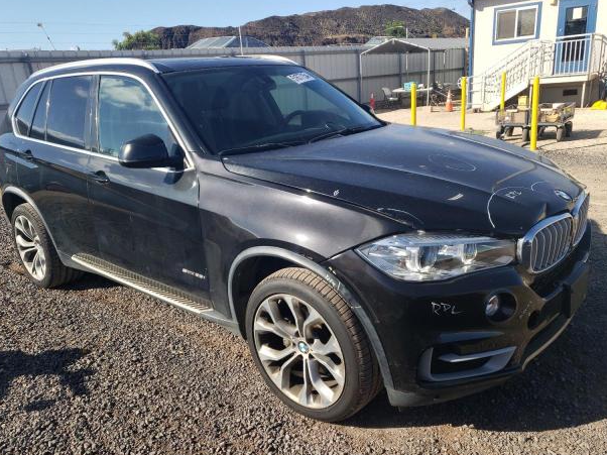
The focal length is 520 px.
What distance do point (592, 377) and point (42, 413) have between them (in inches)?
123

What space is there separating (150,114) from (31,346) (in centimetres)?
192

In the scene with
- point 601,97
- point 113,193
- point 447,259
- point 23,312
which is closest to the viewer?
point 447,259

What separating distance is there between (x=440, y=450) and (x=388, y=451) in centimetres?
25

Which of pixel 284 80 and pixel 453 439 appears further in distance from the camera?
pixel 284 80

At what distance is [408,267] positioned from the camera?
230cm

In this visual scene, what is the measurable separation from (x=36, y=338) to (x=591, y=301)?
4093 mm

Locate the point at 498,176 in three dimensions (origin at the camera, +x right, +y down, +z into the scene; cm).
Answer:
(106, -28, 283)

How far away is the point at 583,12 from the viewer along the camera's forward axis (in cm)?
1710

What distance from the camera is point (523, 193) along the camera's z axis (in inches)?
105

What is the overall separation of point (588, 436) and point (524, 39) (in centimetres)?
1884

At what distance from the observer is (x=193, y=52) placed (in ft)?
69.6

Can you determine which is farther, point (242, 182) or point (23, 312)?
point (23, 312)

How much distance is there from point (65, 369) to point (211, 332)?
3.26 feet

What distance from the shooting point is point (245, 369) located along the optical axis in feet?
10.7

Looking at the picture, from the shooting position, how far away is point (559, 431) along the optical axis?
2556 millimetres

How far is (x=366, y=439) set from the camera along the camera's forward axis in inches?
102

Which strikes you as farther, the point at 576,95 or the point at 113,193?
the point at 576,95

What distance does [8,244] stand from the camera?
6.30m

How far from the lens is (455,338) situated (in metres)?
2.31

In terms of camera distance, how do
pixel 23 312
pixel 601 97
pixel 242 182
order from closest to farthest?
pixel 242 182 < pixel 23 312 < pixel 601 97

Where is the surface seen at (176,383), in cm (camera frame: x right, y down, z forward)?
(-78, 96, 315)

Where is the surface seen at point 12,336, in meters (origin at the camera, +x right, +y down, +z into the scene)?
(-2.22, 0.83, 3.90)
